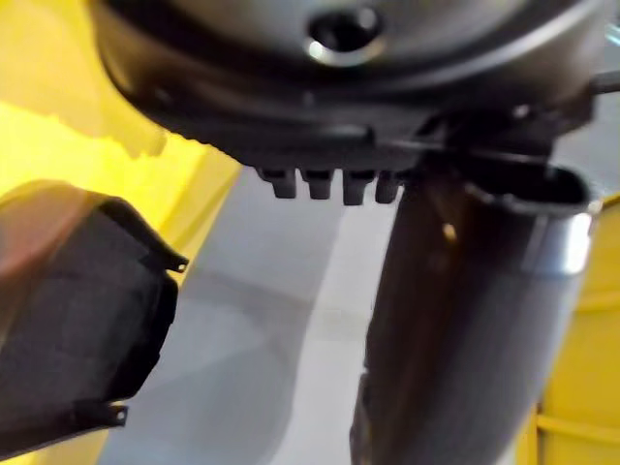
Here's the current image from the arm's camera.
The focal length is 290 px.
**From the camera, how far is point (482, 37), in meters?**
Approx. 0.039 m.

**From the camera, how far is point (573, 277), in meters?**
Approx. 0.043 m.

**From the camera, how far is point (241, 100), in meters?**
Approx. 0.044 m.

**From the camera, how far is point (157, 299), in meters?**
Approx. 0.315 m.

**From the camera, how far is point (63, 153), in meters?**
Approx. 0.154 m.

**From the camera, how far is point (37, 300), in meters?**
Approx. 0.142 m.

